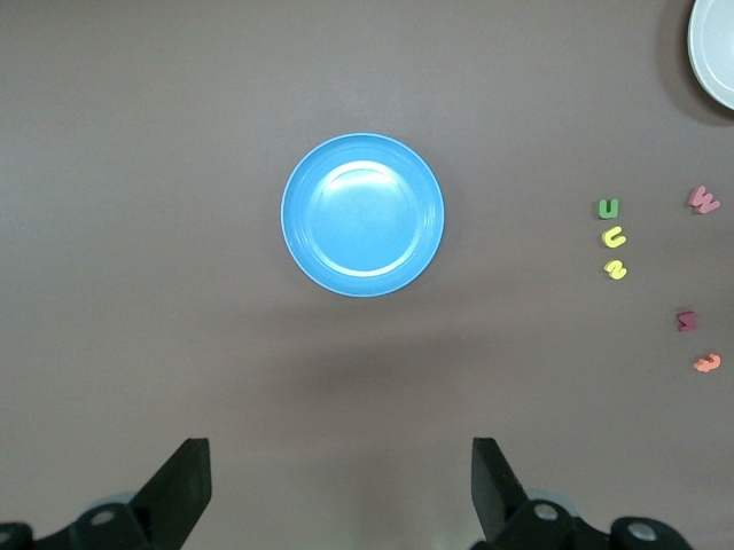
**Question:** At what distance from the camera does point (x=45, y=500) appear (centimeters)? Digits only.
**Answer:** 63.1

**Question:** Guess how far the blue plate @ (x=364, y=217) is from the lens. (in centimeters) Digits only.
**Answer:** 55.5

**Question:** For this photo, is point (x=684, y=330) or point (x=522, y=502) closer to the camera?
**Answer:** point (x=522, y=502)

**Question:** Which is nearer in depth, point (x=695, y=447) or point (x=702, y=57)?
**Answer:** point (x=702, y=57)

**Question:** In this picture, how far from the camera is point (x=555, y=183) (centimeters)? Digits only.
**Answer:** 55.4

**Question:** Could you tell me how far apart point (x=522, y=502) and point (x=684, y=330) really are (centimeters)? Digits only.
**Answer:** 60.6

